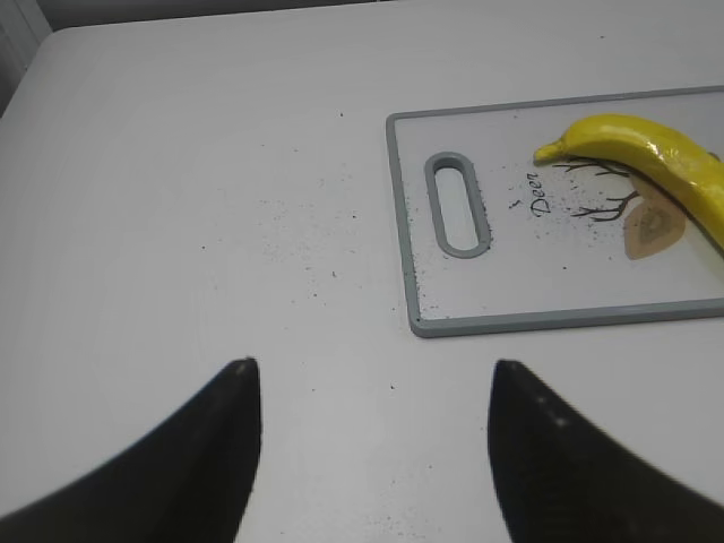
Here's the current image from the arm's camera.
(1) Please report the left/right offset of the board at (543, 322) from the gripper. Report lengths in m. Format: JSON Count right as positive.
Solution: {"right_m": 0.115}
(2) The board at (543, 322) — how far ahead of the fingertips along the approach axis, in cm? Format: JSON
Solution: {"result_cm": 23.1}
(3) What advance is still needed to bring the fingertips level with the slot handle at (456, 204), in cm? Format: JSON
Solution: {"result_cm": 32.6}
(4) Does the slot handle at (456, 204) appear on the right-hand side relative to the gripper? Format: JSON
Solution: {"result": true}
